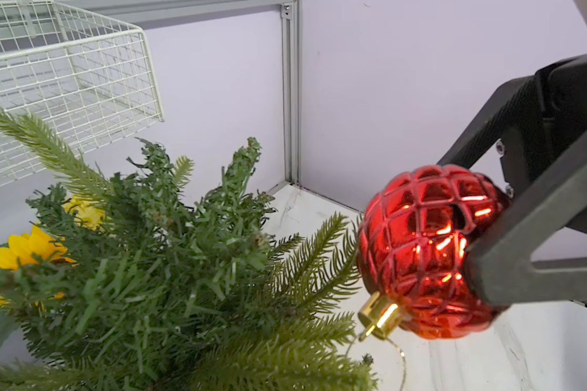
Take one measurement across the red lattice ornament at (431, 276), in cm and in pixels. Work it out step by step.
True size ≈ 5.6 cm
Opposite edges: (429, 338), (435, 166)
Size in pixels = √((435 - 429)² + (338 - 166)²) = 172 px
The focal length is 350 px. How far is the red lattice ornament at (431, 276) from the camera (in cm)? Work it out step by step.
Depth = focal length × true size / size in pixels = 350 × 5.6 / 172 = 11.4 cm
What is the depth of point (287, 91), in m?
0.808
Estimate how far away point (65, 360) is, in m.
0.211
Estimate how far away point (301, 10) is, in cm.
73.0
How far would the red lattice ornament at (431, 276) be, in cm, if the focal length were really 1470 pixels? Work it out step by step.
Depth = focal length × true size / size in pixels = 1470 × 5.6 / 172 = 47.9 cm
